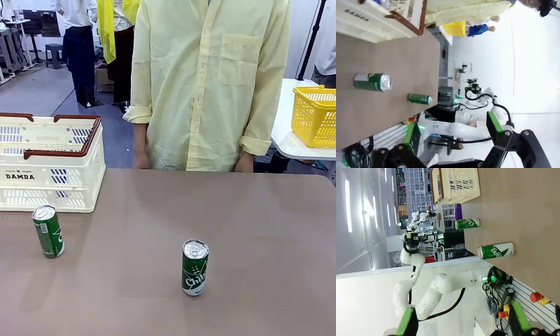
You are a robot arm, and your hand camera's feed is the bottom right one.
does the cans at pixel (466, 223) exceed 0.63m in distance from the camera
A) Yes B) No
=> A)
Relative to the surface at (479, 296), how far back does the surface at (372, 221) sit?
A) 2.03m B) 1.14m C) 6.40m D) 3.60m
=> A)
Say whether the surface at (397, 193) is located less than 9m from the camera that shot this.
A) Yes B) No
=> A)
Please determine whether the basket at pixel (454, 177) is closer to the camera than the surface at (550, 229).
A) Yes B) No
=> B)
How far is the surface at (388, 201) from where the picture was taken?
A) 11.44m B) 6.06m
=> B)
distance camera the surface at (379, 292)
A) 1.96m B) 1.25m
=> A)
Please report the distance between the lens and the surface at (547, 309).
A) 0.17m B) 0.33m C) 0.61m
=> C)
